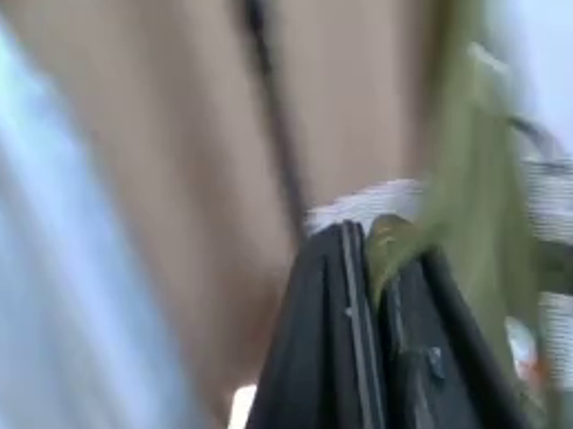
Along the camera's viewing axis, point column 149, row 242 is 951 mm out.
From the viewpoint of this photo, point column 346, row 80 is 1148 mm away.
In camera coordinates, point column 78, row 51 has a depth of 810 mm.
